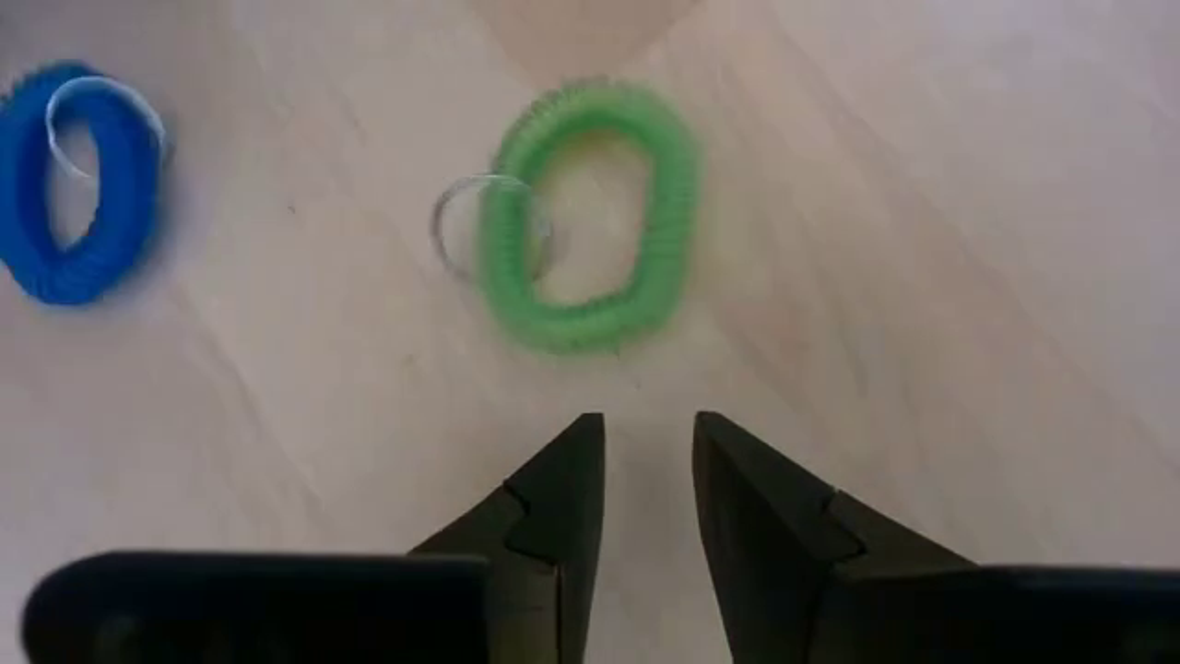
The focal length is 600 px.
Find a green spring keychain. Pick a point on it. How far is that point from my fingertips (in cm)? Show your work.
Where the fingertips would meet: pixel (650, 442), depth ≈ 11.0 cm
Green spring keychain: pixel (600, 323), depth ≈ 12.4 cm
Ahead = object depth − fingertip depth = 12.4 − 11.0 = 1.4 cm
Right of the fingertips ≈ -0.9 cm
Down from the fingertips ≈ -2.2 cm
Straight-line distance = √(ahead² + right² + down²) = √(1.4² + (-0.9)² + (-2.2)²) = 2.8 cm
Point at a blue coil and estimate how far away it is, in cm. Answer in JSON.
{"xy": [63, 275], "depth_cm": 14.2}
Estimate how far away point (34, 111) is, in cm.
14.8
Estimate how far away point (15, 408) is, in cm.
14.8
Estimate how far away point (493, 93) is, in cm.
13.3
